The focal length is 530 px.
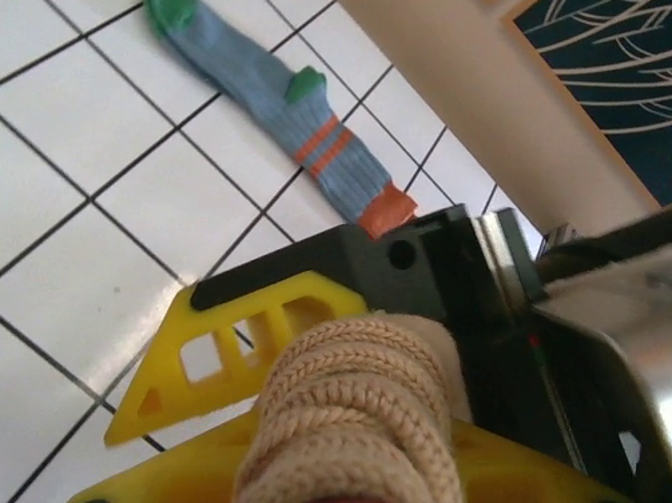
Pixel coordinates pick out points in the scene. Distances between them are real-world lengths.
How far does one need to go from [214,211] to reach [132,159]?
0.074 m

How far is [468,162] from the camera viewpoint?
0.665m

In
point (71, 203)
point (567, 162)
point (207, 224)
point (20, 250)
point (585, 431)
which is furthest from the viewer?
point (567, 162)

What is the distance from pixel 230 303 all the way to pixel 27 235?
0.298 m

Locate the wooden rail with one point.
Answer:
(433, 35)

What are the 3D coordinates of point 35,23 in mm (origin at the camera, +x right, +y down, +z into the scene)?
(-229, -174, 394)

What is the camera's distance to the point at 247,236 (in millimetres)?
443

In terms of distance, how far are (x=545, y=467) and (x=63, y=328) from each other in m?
0.339

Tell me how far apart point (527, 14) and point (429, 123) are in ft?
0.525

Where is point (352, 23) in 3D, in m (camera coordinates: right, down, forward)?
(0.019, -0.269, 0.621)

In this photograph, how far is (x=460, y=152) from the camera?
0.662m

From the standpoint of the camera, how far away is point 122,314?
0.363 m

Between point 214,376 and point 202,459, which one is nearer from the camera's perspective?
point 202,459

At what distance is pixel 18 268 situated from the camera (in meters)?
0.334

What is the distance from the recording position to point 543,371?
0.109 m

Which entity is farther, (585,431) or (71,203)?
(71,203)

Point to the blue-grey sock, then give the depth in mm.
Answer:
(267, 95), 492 mm

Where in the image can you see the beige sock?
(354, 423)

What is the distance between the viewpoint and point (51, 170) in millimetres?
366

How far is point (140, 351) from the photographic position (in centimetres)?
36.2
